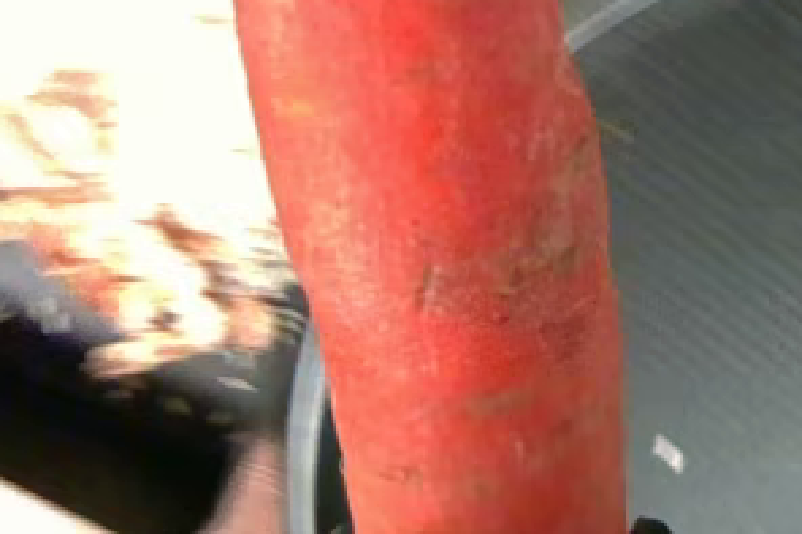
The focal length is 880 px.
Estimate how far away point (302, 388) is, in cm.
26.6
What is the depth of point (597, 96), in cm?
22.9
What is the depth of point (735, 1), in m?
0.218
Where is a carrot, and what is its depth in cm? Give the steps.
Position in the image: (429, 258)
Opposite edges: (303, 285), (608, 222)
Size in pixels = √((608 - 303)² + (285 - 222)²) = 311 px
True size ≈ 2.7 cm
Depth = focal length × true size / size in pixels = 880 × 2.7 / 311 = 7.6 cm
